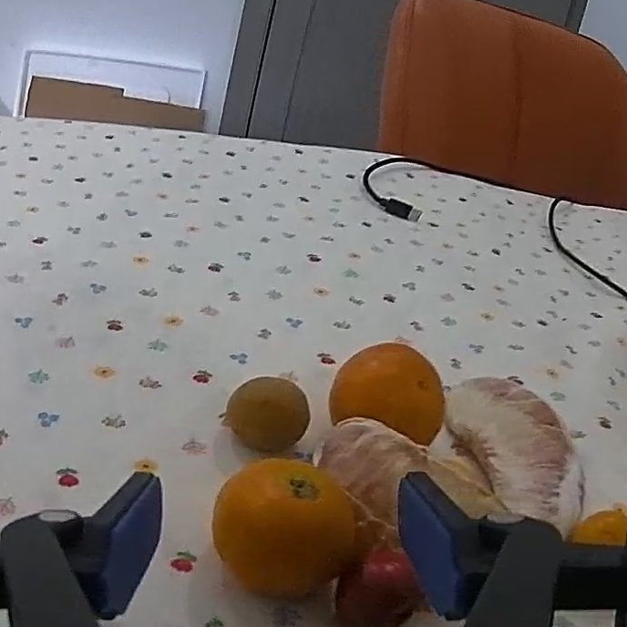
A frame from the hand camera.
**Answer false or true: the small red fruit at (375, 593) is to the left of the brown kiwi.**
False.

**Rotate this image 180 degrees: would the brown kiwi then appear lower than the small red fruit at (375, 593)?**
Yes.

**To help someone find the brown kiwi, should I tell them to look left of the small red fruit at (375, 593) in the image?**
Yes.

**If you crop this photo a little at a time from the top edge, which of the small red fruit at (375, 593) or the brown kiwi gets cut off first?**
The brown kiwi.

